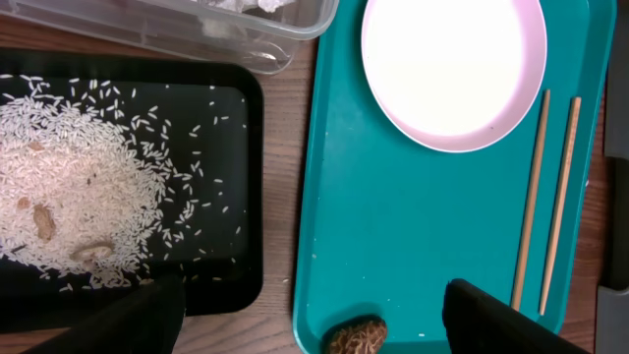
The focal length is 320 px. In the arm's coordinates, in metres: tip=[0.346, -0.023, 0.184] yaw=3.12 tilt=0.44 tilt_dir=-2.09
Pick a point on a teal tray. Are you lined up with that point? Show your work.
Teal tray: pixel (414, 209)
Spot straight below the gripper: (266, 199)
Gap right in the image: about 0.142 m
Gap up in the image: about -0.013 m
Image right, in the arm's axes = (cos(yaw), sin(yaw)) = (cos(3.12), sin(3.12)) = (-1.000, 0.022)
Image up, in the arm's axes = (-sin(yaw), cos(yaw)) = (-0.022, -1.000)
Move = gap right * image right + gap up * image up = 0.142 * (-1.000, 0.022) + (-0.013) * (-0.022, -1.000) = (-0.142, 0.016) m
Goal = tip + move = (0.346, -0.023) + (-0.142, 0.016) = (0.204, -0.007) m
Distance to move = sqrt((-0.142)^2 + 0.016^2) = 0.143 m
Lined up (within 0.02 m)? 0.143 >= 0.02, so no
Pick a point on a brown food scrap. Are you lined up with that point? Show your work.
Brown food scrap: pixel (42, 217)
Spot straight below the gripper: (266, 199)
Gap right in the image: about -0.168 m
Gap up in the image: about -0.010 m
Image right, in the arm's axes = (cos(yaw), sin(yaw)) = (cos(3.12), sin(3.12)) = (-1.000, 0.022)
Image up, in the arm's axes = (-sin(yaw), cos(yaw)) = (-0.022, -1.000)
Move = gap right * image right + gap up * image up = -0.168 * (-1.000, 0.022) + (-0.010) * (-0.022, -1.000) = (0.168, 0.006) m
Goal = tip + move = (0.346, -0.023) + (0.168, 0.006) = (0.514, -0.017) m
Distance to move = sqrt(0.168^2 + 0.006^2) = 0.168 m
Lined up (within 0.02 m)? 0.168 >= 0.02, so no
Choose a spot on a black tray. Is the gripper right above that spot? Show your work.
Black tray: pixel (37, 308)
Spot straight below the gripper: (266, 199)
Gap right in the image: about -0.174 m
Gap up in the image: about -0.080 m
Image right, in the arm's axes = (cos(yaw), sin(yaw)) = (cos(3.12), sin(3.12)) = (-1.000, 0.022)
Image up, in the arm's axes = (-sin(yaw), cos(yaw)) = (-0.022, -1.000)
Move = gap right * image right + gap up * image up = -0.174 * (-1.000, 0.022) + (-0.080) * (-0.022, -1.000) = (0.176, 0.076) m
Goal = tip + move = (0.346, -0.023) + (0.176, 0.076) = (0.522, 0.053) m
Distance to move = sqrt(0.176^2 + 0.076^2) = 0.192 m
Lined up (within 0.02 m)? 0.192 >= 0.02, so no
